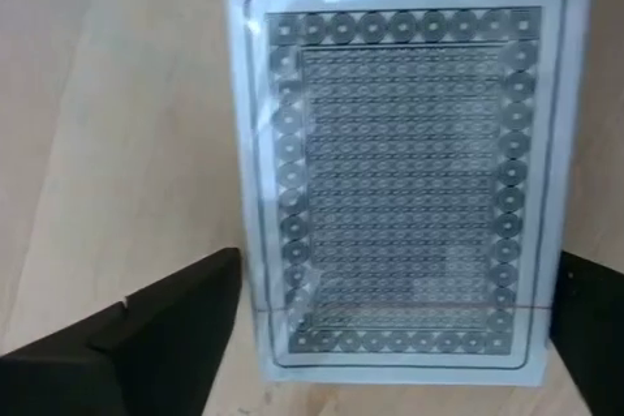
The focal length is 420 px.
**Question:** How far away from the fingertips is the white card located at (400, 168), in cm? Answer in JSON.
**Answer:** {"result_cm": 3.5}

